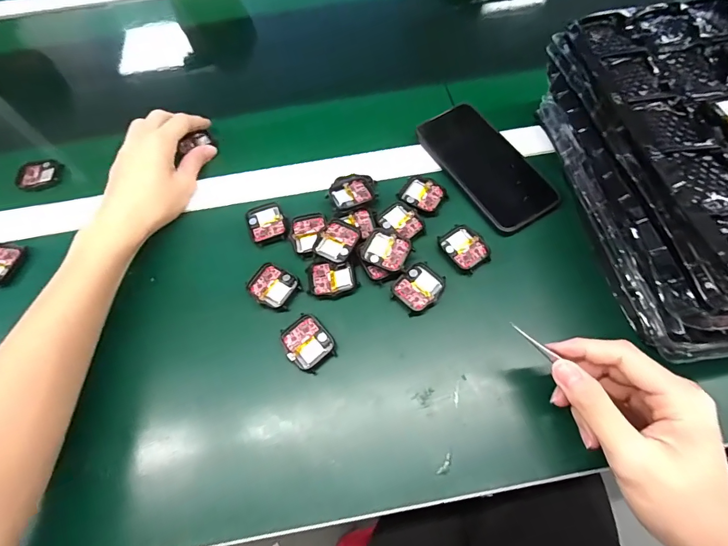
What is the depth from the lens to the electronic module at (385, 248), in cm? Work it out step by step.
Edge pixels: (363, 242), (404, 263)
True size parallel to the image plane: about 4.4 cm
Size in the image = sqrt((404 - 363)^2 + (263 - 242)^2) = 46 px
Focal length: about 400 px
Depth = focal length * true size / size in the image = 400 * 4.4 / 46 = 38.3 cm
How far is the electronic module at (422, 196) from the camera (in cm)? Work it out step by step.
Edge pixels: (406, 182), (440, 207)
True size parallel to the image plane: about 4.3 cm
Size in the image = sqrt((440 - 406)^2 + (207 - 182)^2) = 42 px
Depth = focal length * true size / size in the image = 400 * 4.3 / 42 = 41.0 cm
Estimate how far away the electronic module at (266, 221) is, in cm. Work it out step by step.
Edge pixels: (248, 229), (285, 217)
True size parallel to the image plane: about 4.0 cm
Size in the image = sqrt((285 - 248)^2 + (229 - 217)^2) = 39 px
Depth = focal length * true size / size in the image = 400 * 4.0 / 39 = 41.0 cm
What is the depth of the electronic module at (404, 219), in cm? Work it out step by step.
Edge pixels: (385, 210), (422, 234)
True size parallel to the image plane: about 4.4 cm
Size in the image = sqrt((422 - 385)^2 + (234 - 210)^2) = 44 px
Depth = focal length * true size / size in the image = 400 * 4.4 / 44 = 40.0 cm
